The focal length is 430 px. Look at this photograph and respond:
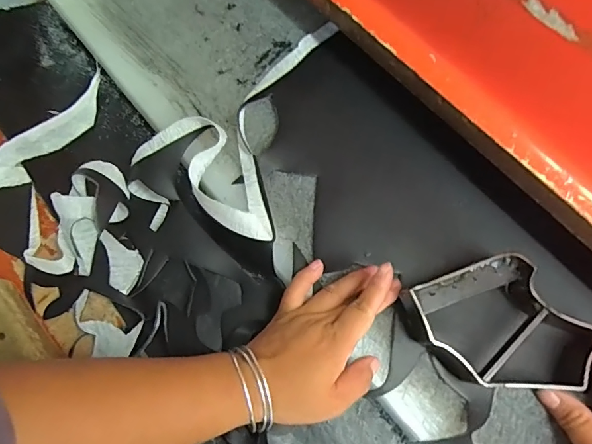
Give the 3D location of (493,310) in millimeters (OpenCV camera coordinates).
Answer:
(172, 78, 412)

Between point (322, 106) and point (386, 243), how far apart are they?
0.505ft

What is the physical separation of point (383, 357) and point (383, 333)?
0.020 meters

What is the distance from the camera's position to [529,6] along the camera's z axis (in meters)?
0.315

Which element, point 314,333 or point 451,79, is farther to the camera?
point 451,79

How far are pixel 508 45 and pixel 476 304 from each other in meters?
0.219

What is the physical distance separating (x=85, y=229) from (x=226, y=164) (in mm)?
151

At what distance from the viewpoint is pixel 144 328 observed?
351mm

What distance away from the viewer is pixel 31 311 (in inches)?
13.95

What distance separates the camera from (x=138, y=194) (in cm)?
42.8

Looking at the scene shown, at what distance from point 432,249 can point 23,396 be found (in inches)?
13.79

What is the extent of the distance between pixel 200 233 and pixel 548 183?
30.5 cm

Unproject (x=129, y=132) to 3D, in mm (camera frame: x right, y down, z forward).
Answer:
(-187, -100, 453)

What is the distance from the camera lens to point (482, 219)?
436mm

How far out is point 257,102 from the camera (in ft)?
1.451

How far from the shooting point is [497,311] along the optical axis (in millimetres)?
411

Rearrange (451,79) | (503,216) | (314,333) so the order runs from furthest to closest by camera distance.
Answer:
(503,216) → (451,79) → (314,333)

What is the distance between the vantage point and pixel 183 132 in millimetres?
415

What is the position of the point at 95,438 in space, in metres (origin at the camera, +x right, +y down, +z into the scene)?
(-0.121, 0.130, 0.244)

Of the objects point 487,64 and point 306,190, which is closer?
point 487,64

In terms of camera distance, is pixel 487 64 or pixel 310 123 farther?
pixel 310 123

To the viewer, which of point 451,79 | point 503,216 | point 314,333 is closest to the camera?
point 314,333

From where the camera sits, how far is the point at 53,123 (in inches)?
16.74
